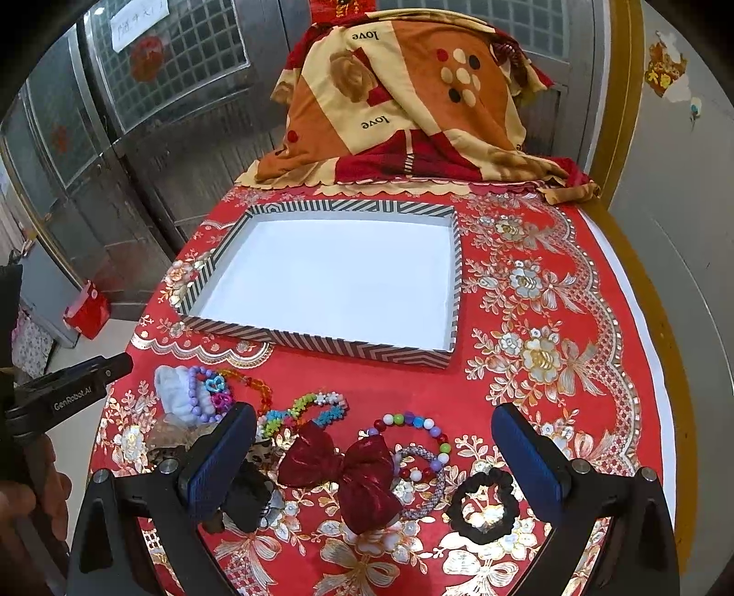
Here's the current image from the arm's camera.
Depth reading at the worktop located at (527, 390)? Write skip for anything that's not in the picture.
approx. 0.241 metres

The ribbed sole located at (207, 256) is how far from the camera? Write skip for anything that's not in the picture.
skip

